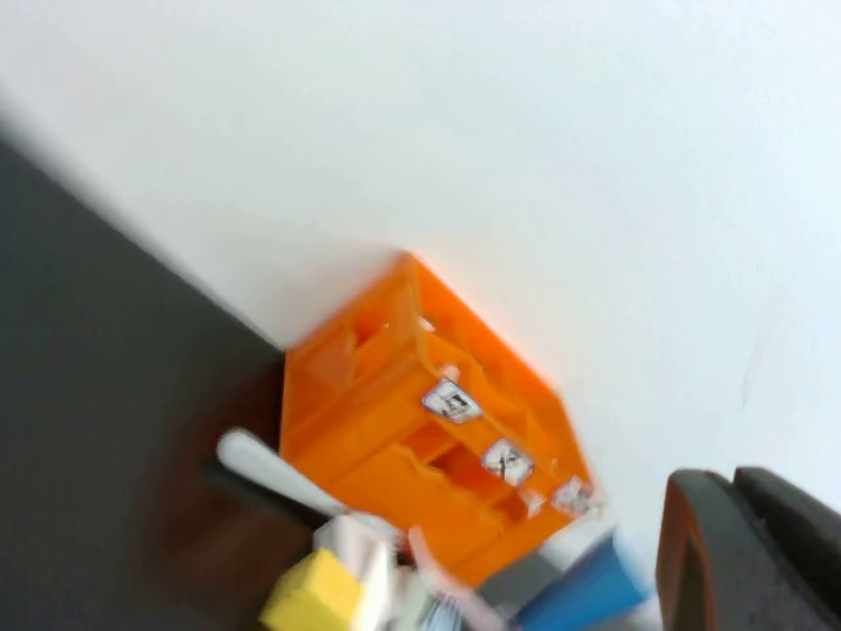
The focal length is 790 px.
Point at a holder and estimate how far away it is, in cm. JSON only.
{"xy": [421, 421], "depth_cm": 48.3}
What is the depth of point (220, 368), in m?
0.555
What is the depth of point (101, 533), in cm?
38.9
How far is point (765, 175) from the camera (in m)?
0.568
